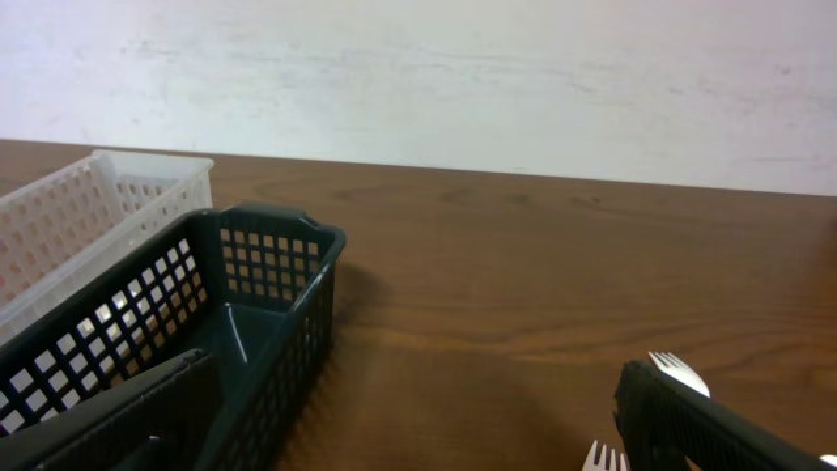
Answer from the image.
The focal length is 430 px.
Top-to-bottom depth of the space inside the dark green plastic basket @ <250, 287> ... 8.2cm
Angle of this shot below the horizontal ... 32 deg
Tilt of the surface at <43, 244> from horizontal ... 87 deg
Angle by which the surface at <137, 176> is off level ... 84 deg
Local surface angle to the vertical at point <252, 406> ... 8 deg
